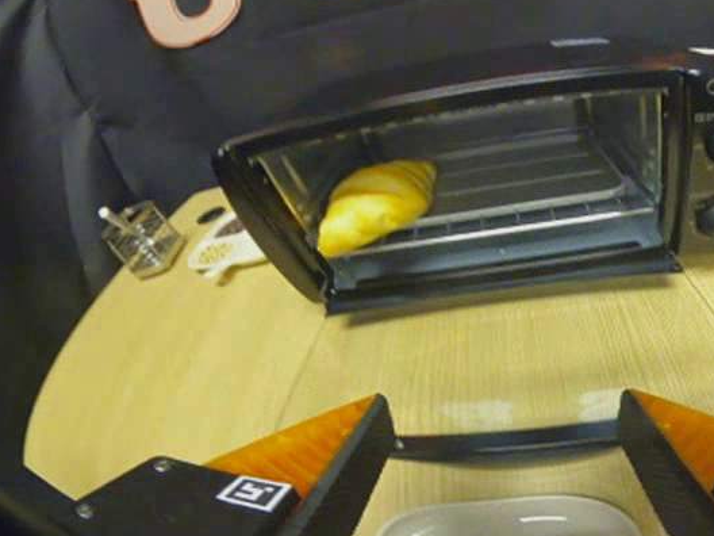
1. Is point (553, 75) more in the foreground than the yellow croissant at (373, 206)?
Yes.
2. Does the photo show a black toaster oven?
Yes.
